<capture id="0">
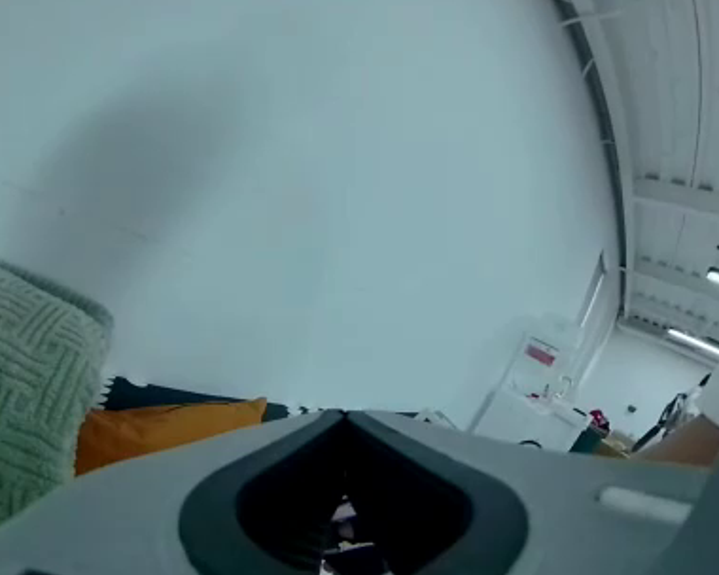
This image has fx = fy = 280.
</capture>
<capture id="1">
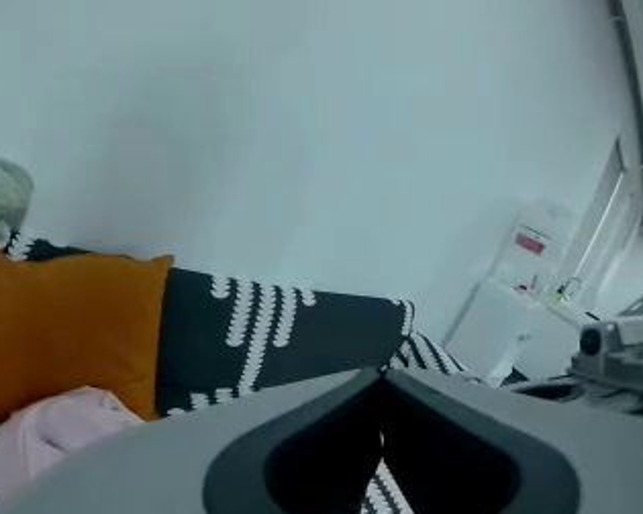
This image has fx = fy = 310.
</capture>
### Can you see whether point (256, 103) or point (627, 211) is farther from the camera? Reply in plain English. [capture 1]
Between point (256, 103) and point (627, 211), the greater distance from the camera belongs to point (627, 211).

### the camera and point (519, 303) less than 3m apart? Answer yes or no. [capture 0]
Yes.

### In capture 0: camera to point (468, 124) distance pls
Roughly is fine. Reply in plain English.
Point (468, 124) sits 0.81m from the camera.

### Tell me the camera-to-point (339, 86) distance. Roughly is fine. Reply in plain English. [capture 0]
Along the camera's viewing axis, point (339, 86) is 0.56m out.

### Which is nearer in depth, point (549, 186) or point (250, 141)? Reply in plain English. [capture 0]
For point (549, 186) versus point (250, 141), closer to the camera is point (250, 141).

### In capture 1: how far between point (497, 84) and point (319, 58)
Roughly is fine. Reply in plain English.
The distance separating point (497, 84) and point (319, 58) is roughly 0.74m.

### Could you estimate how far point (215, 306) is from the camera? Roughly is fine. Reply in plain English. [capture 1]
The estimated depth of point (215, 306) from the camera is 0.78m.

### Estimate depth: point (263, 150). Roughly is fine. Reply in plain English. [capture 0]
The camera is separated from point (263, 150) by 0.52m.

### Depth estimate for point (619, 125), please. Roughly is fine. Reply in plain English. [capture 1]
Point (619, 125) is at a depth of 1.62m.

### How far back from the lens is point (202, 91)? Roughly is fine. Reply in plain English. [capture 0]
Point (202, 91) sits 0.41m from the camera.

